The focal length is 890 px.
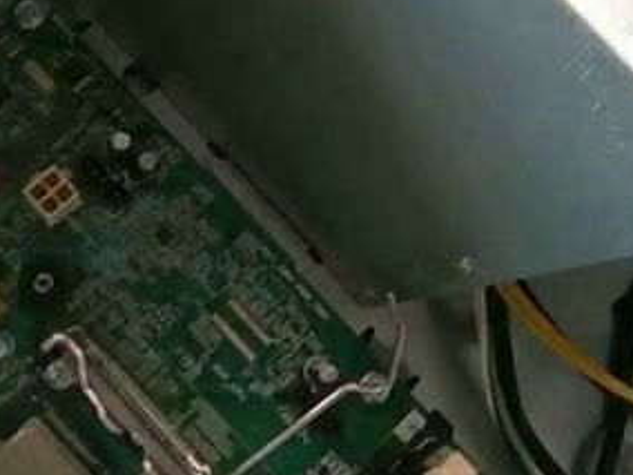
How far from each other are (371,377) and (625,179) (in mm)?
128

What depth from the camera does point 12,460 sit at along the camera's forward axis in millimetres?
203

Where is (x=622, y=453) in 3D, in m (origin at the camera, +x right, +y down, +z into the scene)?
(0.085, 0.060, 0.261)

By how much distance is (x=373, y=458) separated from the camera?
23.0 centimetres

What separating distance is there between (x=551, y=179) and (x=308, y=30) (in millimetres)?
50

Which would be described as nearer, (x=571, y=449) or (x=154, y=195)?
(x=154, y=195)

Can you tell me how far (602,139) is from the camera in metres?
0.114

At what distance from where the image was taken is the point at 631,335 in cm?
26.5

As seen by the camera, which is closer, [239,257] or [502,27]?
[502,27]

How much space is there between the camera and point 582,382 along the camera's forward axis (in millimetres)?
263

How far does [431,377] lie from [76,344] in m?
0.097

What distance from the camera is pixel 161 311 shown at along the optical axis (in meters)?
0.224

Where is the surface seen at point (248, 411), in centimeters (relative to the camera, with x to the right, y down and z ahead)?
(-1.8, 4.4, 22.6)

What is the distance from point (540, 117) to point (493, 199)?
0.029m

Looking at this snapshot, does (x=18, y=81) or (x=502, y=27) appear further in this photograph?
(x=18, y=81)

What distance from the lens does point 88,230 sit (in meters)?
0.222

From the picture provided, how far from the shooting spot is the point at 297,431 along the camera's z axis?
0.749 ft
